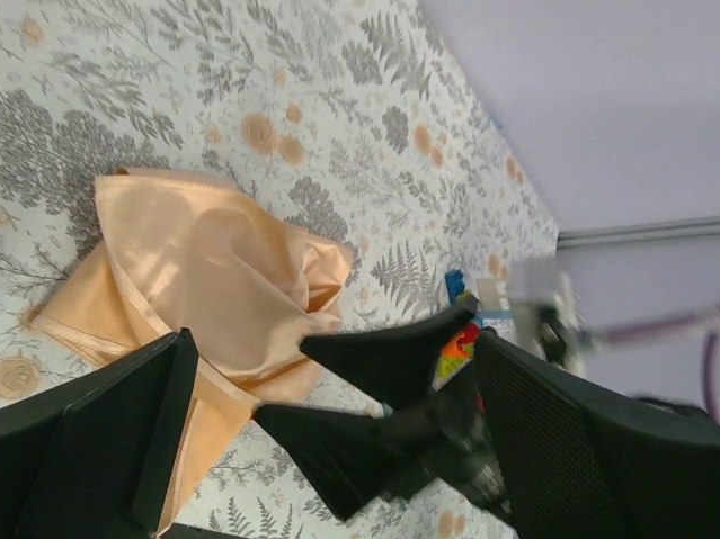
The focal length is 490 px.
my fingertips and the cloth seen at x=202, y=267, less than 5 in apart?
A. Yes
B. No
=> B. No
